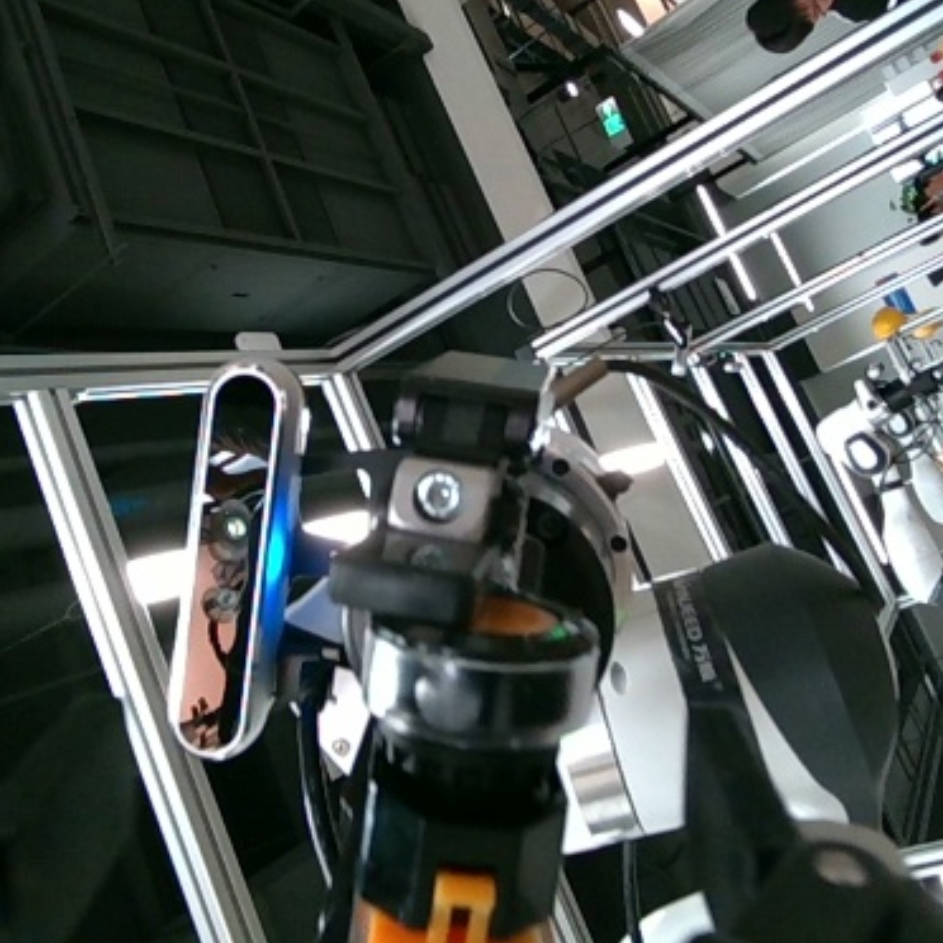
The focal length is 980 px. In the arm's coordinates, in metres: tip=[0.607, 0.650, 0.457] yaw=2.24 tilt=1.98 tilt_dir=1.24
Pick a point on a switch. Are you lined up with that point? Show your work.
Switch: at (475, 774)
Spot straight below the gripper: (572, 671)
Offset right in the picture ≈ -0.006 m
Offset up in the picture ≈ 0.014 m (measured parallel to the ground, though from here the point appears below the landing spot)
Picture right, in the arm's axes = (cos(yaw), sin(yaw)) = (cos(2.24), sin(2.24)) = (-0.620, 0.784)
Picture up, in the arm's axes = (-sin(yaw), cos(yaw)) = (-0.784, -0.620)
Move = offset right × picture right + offset up × picture up = -0.006 × (-0.620, 0.784) + 0.014 × (-0.784, -0.620) = (-0.007, -0.013) m
Goal = tip + move = (0.607, 0.650) + (-0.007, -0.013) = (0.600, 0.637) m
Distance to move = √((-0.007)² + (-0.013)²) = 0.015 m
Lined up (within 0.02 m)? 0.015 < 0.02, so yes
